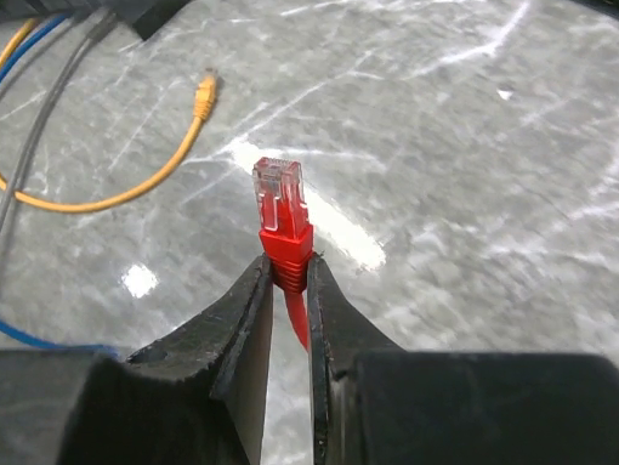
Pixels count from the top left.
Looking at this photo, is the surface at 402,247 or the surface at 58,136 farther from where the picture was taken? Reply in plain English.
That would be the surface at 58,136.
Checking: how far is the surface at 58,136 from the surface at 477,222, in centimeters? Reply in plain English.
Best guess: 35.3cm.
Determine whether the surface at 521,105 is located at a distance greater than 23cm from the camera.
Yes.
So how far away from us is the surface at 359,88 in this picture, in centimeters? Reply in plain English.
Maybe 37.8cm.
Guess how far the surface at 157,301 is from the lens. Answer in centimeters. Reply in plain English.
It's roughly 36.2cm from the lens.
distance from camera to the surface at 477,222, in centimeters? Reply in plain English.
Roughly 34.2cm from the viewpoint.
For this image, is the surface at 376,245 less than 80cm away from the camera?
Yes.
